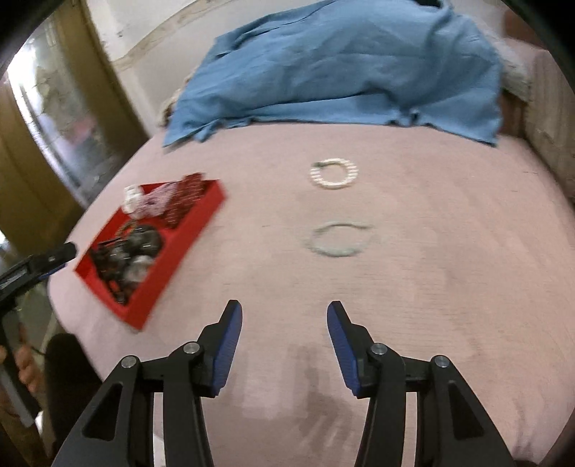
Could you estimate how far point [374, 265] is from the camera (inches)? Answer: ~8.0 inches
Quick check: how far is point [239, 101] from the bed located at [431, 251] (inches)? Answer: ~22.5 inches
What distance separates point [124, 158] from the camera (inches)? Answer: ~36.8 inches
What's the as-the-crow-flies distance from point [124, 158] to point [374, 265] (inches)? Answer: ~52.9 inches
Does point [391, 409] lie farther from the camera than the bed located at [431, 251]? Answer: nope
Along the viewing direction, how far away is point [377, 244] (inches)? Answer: ~8.6 inches
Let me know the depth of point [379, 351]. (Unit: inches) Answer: ~2.9 inches
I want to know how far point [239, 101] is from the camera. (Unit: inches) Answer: ~19.5 inches
